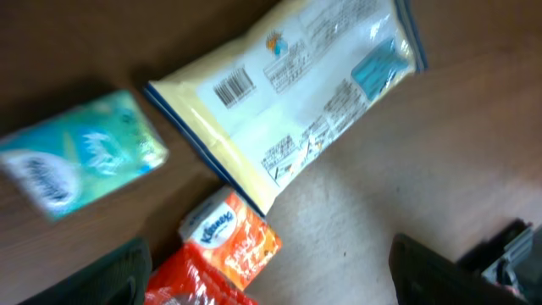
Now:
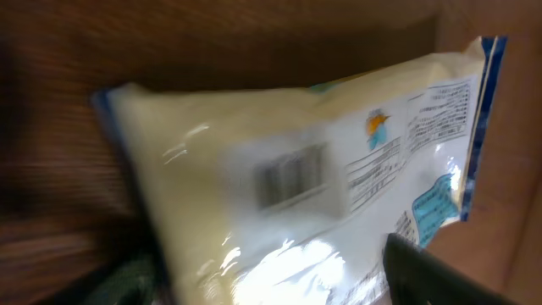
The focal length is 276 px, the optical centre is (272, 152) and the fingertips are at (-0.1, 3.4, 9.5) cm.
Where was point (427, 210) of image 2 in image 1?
[367, 72]
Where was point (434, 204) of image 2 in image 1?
[372, 66]
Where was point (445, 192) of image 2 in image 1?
[387, 54]
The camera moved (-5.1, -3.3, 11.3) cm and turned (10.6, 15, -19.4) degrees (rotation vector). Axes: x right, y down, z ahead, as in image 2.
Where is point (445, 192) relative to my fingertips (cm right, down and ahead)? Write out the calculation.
Match in image 1: (387, 54)
Lens distortion: small
With the camera's turn undone = (387, 54) rotated by (-10.6, -15, 19.4) degrees = (322, 140)
Disparity in x = 322 - 445 = -123 px
Pixels from centre = 322 - 272 = 50 px
Depth = (focal length × move right - pixels from centre × move ahead) / disparity = (276 × (-5.1) - 50 × 11.3) / (-123) = (-1407.6 - 565) / (-123) = -1972.6 / (-123) = 16.0 cm
Right of the camera = (x - centre x) × depth / focal length = (445 - 272) × 16.0 / 276 = 10.0 cm
Down from the camera = (y - centre y) × depth / focal length = (192 - 152) × 16.0 / 276 = 2.3 cm
From the fingertips = (right, down, depth) - fingertips = (10.0, 2.3, 16.0) - (-0.1, 3.4, 9.5) = (10.1, -1.1, 6.5) cm
Would the fingertips close on that exact spot? no
